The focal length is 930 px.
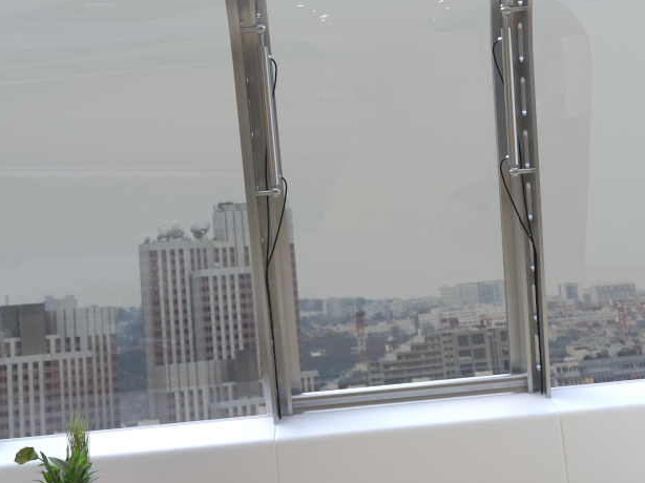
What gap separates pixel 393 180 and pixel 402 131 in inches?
11.1

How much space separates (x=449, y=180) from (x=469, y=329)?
35.2 inches

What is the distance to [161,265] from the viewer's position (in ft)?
17.7

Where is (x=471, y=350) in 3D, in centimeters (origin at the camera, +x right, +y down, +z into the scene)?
(88, 64, 551)

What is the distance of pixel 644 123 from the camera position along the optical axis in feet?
17.4

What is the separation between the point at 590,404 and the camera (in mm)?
5083

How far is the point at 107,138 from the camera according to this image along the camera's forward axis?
5.28 m

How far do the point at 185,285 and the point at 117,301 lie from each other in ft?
1.33

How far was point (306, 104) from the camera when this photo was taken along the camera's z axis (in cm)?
526

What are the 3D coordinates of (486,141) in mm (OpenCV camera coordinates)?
(946, -577, 5308)

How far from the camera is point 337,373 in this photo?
5523mm

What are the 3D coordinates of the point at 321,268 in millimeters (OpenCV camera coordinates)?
(-2, 155, 5420)

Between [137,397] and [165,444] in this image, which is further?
[137,397]

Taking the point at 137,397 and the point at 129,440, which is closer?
the point at 129,440

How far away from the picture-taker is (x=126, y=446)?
5120 millimetres

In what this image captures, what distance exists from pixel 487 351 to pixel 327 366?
0.96 m

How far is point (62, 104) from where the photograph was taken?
207 inches

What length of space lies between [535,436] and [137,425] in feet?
7.55

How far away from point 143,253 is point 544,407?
242cm

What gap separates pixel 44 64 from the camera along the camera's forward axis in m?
5.19
